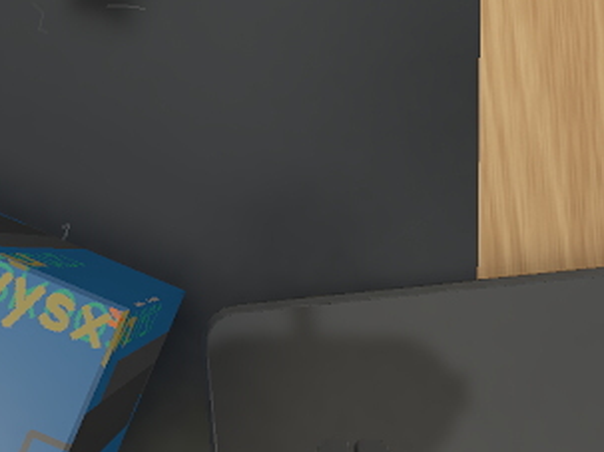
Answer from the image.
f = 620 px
Question: In this picture, how far from the camera is point (333, 379)? No need to be exact.
Answer: 15 cm

Question: Find the depth of point (507, 214). No need to be exact.
Answer: 17 cm

Question: Along the viewing direction, how far away is point (521, 377)? No need to be exact.
Answer: 16 cm

Question: I need to know: is point (513, 118) nearer the camera than point (74, 357) is? (Y/N)
Answer: N

Question: Distance from point (507, 214) to the phone at (505, 405)? No need to be exact.
Answer: 5 cm

Question: Checking: how far is the phone at (505, 405) from my camera right now? No need to be exact.
Answer: 15 cm

